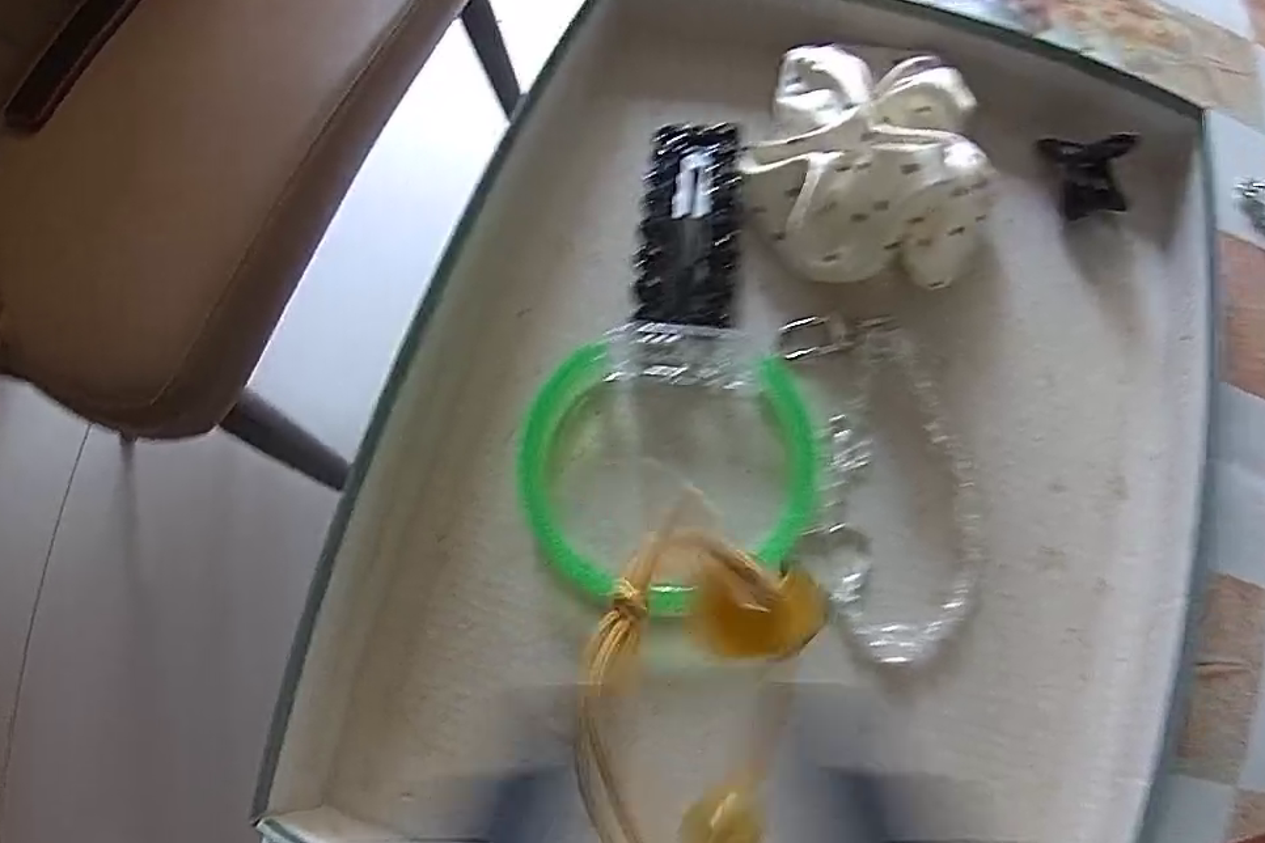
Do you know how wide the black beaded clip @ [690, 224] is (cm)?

3.0 centimeters.

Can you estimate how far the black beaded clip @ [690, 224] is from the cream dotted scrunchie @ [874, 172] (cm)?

5.7 centimeters.

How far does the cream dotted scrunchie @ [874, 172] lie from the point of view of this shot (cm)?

19.7 centimeters.

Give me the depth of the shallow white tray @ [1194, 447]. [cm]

18.9 centimeters.

